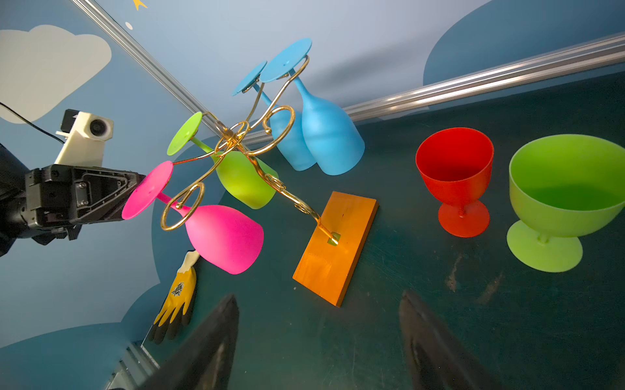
To be level with the red cup near <456, 152>, the gripper must still advance 0.24 meters.
The red cup near <456, 152> lies to the gripper's right.
